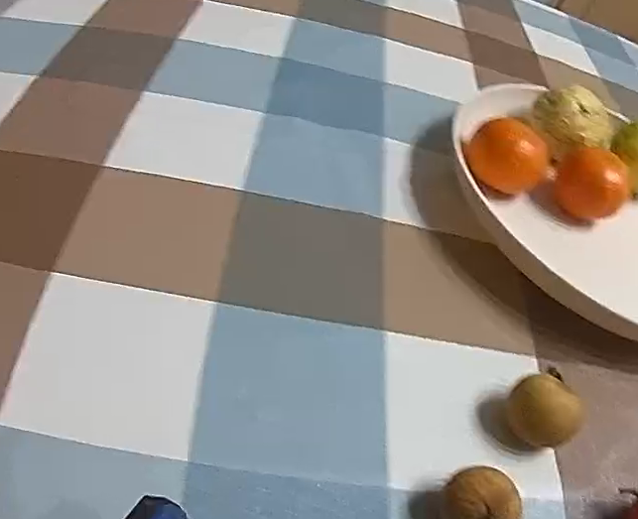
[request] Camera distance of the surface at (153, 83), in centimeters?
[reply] 35.8 centimeters
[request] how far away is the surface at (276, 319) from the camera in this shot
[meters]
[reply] 0.258 meters
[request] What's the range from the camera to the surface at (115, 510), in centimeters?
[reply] 18.7 centimeters
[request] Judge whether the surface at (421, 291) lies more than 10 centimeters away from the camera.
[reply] yes
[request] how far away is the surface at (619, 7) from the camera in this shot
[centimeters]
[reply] 221.1 centimeters
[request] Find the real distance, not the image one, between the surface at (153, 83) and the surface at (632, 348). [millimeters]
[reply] 317 millimeters
